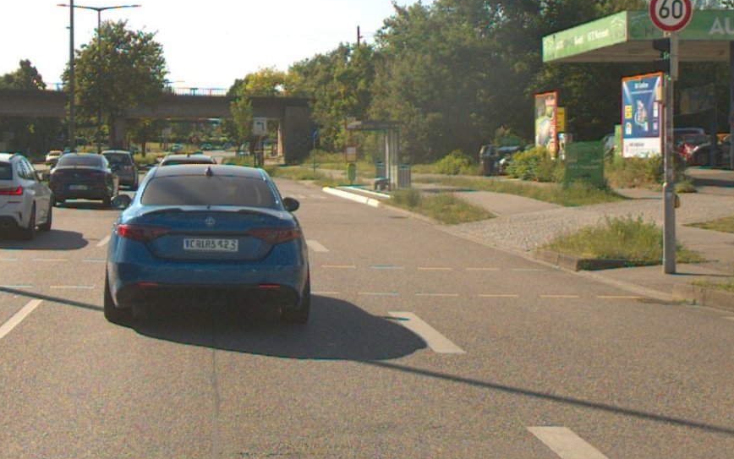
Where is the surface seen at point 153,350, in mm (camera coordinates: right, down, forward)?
(-1702, 921, 10850)

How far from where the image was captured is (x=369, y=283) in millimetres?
17234

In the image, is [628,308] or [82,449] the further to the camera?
[628,308]

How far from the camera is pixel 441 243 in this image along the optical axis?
2561 centimetres

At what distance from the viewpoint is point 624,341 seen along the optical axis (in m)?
12.0

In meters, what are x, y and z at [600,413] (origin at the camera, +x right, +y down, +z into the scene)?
(1.42, 1.07, 8.61)

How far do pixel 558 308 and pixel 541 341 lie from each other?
2890mm

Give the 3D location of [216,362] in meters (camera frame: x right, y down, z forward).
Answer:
(-1.15, 0.96, 10.44)

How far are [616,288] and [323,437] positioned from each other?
10.2 metres

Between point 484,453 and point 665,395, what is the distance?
2427 millimetres

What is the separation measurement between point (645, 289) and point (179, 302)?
7729 mm

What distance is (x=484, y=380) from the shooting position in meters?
9.71

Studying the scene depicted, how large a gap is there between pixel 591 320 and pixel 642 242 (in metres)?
8.05

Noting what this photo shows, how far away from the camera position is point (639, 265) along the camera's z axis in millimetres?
20350

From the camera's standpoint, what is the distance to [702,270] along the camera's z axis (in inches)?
749

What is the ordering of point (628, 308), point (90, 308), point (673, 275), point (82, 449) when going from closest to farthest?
point (82, 449), point (90, 308), point (628, 308), point (673, 275)

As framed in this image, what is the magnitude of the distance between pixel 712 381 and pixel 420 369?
205 centimetres

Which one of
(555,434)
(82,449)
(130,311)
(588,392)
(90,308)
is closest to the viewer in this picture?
(82,449)

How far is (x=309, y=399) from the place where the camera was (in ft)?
28.6

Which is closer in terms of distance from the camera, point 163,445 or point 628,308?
point 163,445

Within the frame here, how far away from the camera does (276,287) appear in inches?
449

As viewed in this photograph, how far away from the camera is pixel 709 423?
8.35m

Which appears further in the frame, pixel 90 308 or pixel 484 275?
pixel 484 275
